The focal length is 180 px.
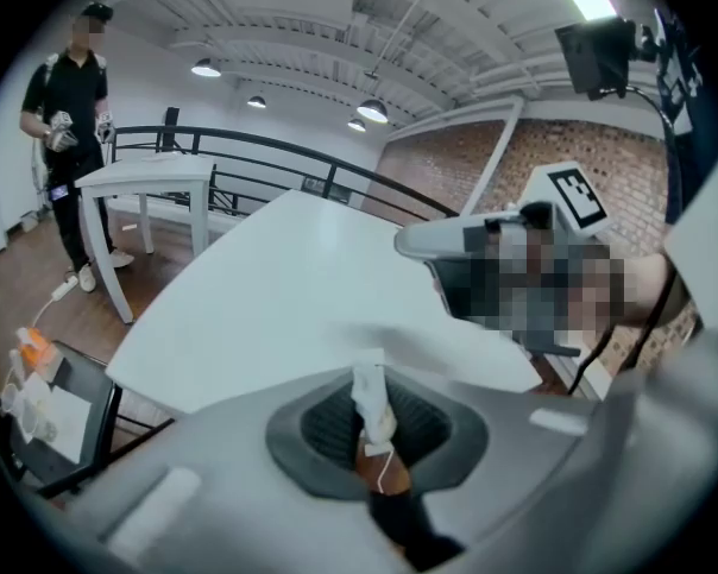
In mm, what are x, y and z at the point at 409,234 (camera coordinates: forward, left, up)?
(144, -43, 44)

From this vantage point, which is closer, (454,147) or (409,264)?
(409,264)

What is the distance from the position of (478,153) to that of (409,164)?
6.221ft

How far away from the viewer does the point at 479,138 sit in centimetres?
159.0

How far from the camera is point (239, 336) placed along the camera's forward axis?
0.487 feet

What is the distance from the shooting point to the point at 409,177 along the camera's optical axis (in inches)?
125.12

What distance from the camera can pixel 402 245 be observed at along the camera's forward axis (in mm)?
150

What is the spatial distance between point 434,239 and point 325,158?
161.0 cm

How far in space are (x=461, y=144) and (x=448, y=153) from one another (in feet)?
0.902

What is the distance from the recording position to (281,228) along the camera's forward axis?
351mm

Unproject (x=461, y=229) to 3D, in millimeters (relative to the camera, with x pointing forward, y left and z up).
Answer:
(119, -77, 43)

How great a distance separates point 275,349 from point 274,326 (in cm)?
2.8

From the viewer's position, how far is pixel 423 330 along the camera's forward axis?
0.253 m

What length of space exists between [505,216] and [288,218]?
43.4 centimetres

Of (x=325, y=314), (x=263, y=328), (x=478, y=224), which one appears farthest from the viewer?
(x=325, y=314)

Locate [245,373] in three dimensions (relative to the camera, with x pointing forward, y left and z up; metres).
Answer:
(0.126, 0.093, -0.072)

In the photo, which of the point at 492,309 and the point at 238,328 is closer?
the point at 492,309

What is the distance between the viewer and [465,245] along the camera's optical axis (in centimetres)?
12.0

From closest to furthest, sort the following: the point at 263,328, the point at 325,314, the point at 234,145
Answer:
the point at 263,328 < the point at 325,314 < the point at 234,145

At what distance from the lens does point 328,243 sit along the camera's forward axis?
380mm

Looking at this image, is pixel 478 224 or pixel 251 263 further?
pixel 251 263

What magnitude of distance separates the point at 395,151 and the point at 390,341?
17.554ft

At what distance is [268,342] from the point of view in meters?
0.157
